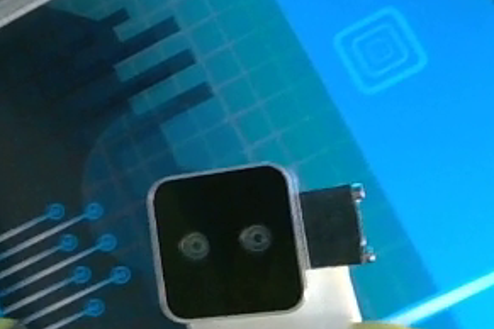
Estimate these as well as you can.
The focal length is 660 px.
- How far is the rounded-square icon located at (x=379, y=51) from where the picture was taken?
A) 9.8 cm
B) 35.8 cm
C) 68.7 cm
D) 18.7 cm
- C) 68.7 cm
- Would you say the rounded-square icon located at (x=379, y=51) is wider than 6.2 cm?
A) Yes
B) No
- A) Yes
